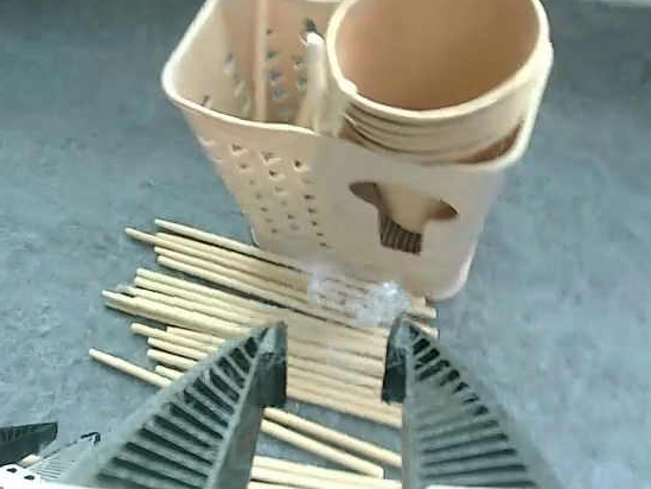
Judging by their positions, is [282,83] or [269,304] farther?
[269,304]

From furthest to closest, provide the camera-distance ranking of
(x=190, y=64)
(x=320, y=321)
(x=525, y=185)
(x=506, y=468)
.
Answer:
(x=525, y=185)
(x=320, y=321)
(x=190, y=64)
(x=506, y=468)

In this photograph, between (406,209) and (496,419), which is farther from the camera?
(406,209)

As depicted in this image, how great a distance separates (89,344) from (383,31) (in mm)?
260

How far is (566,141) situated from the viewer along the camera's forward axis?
364mm

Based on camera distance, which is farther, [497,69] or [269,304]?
[269,304]

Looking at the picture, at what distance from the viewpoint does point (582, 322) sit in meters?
0.313

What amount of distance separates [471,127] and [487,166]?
21mm

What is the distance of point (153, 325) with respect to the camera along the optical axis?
0.341 meters

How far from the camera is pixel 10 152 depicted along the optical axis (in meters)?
0.413

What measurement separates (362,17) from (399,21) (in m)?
0.019

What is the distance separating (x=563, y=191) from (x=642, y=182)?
4.9 cm

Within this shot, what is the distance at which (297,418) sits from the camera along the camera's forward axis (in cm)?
30.5

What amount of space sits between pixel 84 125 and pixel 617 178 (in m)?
0.387

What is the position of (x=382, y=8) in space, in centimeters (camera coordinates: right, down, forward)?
(2.3, -9.4, 21.1)

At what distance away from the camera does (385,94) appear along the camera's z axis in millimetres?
246

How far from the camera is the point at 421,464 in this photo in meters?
0.085

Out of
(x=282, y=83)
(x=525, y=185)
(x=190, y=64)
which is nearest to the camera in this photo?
(x=190, y=64)

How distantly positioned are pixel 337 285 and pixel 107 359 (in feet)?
0.489

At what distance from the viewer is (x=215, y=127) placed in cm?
22.2

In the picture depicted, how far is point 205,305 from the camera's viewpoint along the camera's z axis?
0.337m

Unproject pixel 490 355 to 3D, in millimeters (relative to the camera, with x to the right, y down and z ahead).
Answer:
(95, 64, 311)

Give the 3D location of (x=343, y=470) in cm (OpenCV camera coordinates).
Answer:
(1.0, 12.3, 29.5)
